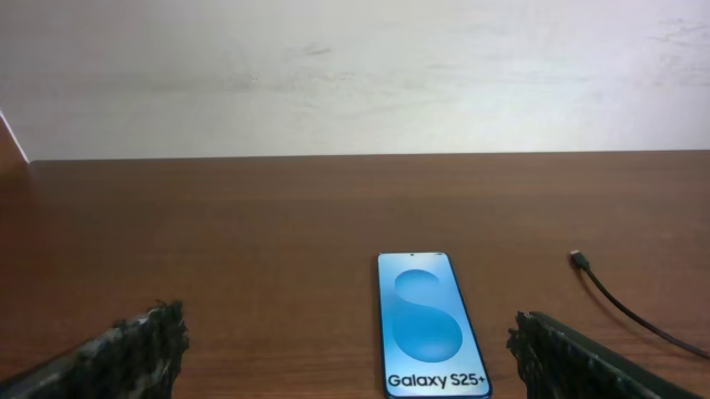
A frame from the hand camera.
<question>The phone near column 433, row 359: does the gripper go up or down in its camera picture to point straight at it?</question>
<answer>down</answer>
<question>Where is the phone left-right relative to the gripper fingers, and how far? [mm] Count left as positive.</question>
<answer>-60</answer>
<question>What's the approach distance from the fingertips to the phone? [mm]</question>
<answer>121</answer>
